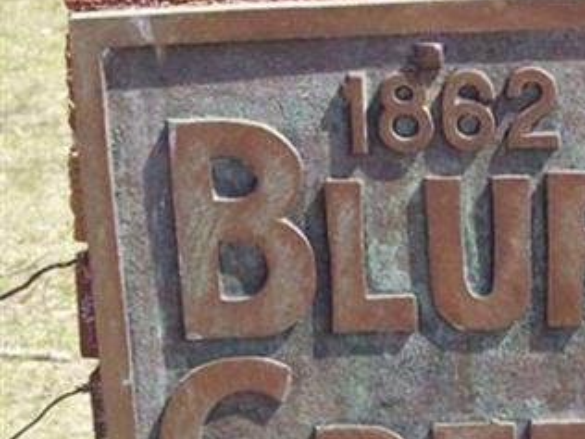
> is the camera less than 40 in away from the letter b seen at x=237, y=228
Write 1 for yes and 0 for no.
0
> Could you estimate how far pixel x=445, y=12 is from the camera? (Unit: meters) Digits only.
1.351
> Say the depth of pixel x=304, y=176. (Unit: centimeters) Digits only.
137.3
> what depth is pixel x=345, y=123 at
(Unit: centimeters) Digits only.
136.8
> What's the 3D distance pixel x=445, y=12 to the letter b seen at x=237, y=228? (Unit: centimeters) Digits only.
16.5
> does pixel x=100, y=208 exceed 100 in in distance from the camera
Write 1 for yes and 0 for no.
0
